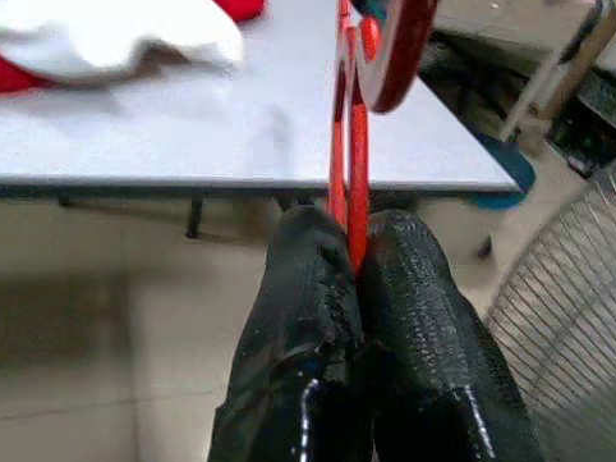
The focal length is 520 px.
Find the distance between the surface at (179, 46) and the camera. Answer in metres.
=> 0.371 m
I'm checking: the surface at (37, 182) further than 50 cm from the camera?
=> no
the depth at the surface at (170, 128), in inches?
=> 13.7 in
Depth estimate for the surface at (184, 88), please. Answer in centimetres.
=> 39.1 cm
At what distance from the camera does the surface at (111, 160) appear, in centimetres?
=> 31.0 cm
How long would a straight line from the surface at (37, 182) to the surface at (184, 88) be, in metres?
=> 0.146 m
